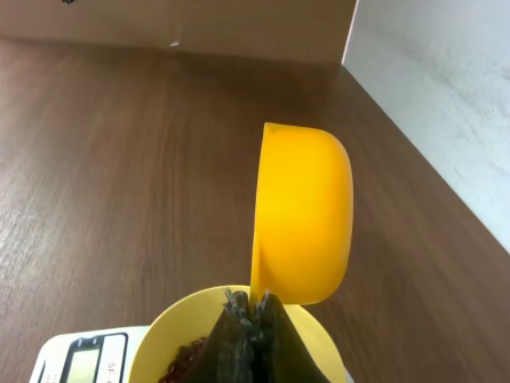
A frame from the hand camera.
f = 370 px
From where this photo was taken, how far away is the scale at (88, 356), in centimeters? 26.3
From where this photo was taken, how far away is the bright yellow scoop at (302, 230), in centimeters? 10.7
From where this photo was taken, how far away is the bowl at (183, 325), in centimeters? 24.0
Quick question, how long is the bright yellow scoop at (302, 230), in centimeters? 5.5
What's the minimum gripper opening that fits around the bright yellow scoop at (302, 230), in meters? 0.030
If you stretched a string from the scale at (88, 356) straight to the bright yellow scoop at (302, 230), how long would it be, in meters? 0.235
